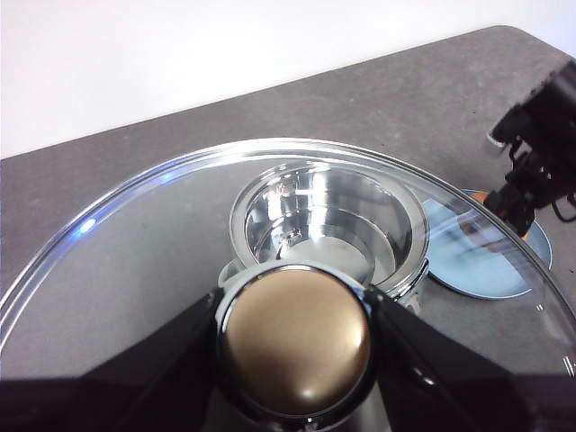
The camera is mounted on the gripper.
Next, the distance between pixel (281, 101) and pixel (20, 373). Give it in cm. Around 66.9 cm.
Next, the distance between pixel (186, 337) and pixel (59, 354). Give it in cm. Around 52.7 cm.
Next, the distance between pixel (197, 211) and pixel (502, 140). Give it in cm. Around 45.0 cm.
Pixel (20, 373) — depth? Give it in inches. Its depth is about 19.9 in.
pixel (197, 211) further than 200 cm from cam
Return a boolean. false
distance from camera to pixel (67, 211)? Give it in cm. It's about 68.2 cm away.
